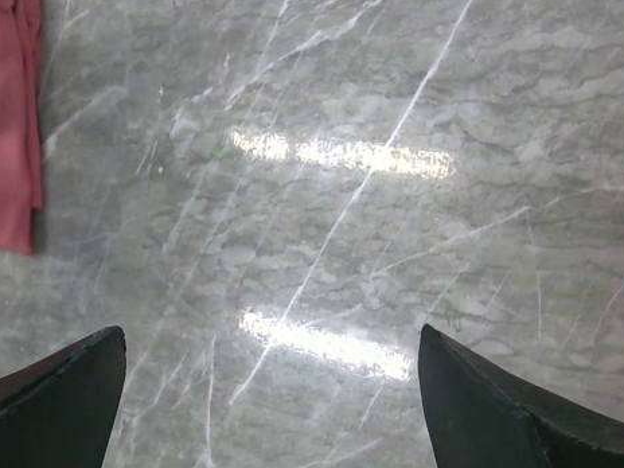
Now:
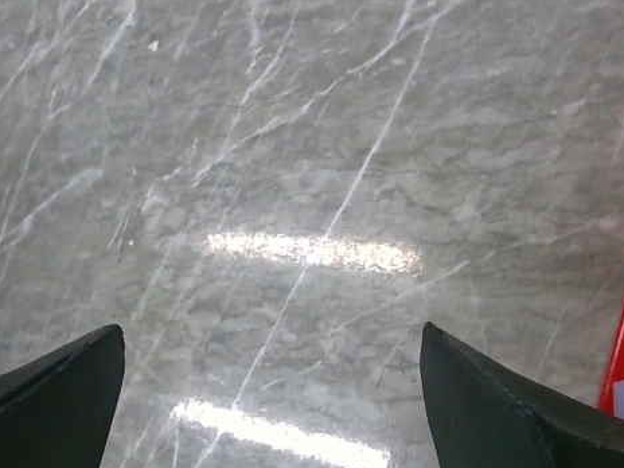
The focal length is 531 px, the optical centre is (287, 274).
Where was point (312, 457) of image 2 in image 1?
[349, 399]
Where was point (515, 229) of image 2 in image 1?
[587, 173]
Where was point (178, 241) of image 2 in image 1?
[210, 170]
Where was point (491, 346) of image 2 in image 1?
[546, 300]
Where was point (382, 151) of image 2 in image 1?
[439, 76]
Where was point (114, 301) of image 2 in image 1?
[145, 231]
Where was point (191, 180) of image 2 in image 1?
[223, 103]
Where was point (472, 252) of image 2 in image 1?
[534, 196]
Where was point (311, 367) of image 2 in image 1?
[350, 310]
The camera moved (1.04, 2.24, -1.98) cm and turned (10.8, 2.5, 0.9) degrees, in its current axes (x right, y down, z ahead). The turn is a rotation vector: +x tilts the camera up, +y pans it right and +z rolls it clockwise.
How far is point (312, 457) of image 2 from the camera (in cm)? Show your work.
Same point in image 1: (349, 399)
Lens distortion: small
Corrected for the turn = (349, 399) rotated by (-10.8, -2.5, -0.9) degrees = (332, 509)
Disparity in y = 509 - 457 = 52 px
Pixels from centre = 509 - 274 = 235 px
Depth = (focal length × move down - pixels from centre × move ahead) / disparity = (531 × 2.24 - 235 × (-1.98)) / 52 = (1189.44 - (-465.3)) / 52 = 1654.74 / 52 = 31.8 cm
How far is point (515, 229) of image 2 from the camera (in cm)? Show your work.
Same point in image 1: (587, 173)
Lens distortion: small
Corrected for the turn = (587, 173) rotated by (-10.8, -2.5, -0.9) degrees = (551, 271)
Disparity in y = 271 - 229 = 42 px
Pixels from centre = 271 - 274 = -3 px
Depth = (focal length × move down - pixels from centre × move ahead) / disparity = (531 × 2.24 - (-3) × (-1.98)) / 42 = (1189.44 - 5.94) / 42 = 1183.5 / 42 = 28.2 cm
